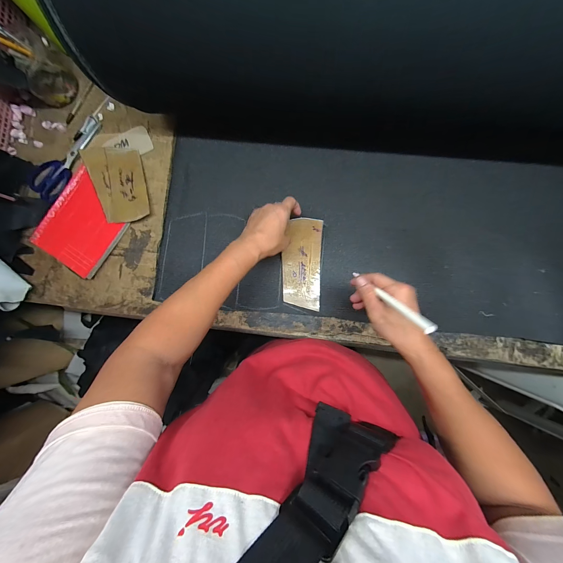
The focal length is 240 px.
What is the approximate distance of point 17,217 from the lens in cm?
49.3

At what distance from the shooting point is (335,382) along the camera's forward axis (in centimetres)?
29.6

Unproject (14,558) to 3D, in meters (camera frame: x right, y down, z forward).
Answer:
(-0.135, 0.140, 0.124)

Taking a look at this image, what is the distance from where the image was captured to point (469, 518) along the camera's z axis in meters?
0.16

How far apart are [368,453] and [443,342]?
0.34m

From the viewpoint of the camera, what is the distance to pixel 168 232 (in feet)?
1.58

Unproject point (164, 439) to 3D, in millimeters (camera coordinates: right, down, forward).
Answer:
(-107, 145, 224)

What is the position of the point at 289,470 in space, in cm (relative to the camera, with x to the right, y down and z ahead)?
(0.6, 14.6, 18.9)

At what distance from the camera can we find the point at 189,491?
0.519 feet

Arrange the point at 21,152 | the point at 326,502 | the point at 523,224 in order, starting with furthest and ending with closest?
the point at 21,152 > the point at 523,224 > the point at 326,502

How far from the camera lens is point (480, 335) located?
43.6 cm

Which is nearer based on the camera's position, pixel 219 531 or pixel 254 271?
pixel 219 531

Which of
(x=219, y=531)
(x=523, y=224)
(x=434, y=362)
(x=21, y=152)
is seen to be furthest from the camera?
(x=21, y=152)

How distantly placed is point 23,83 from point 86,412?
1.885 ft

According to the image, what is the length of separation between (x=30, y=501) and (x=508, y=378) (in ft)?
3.41

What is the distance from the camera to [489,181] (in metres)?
0.45

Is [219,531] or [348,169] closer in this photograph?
[219,531]

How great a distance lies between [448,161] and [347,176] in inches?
7.33

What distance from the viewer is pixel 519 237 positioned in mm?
434

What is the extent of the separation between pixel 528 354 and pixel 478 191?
301 mm

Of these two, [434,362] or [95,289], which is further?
[95,289]

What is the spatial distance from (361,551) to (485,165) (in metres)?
0.58

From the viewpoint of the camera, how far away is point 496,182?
1.461 ft
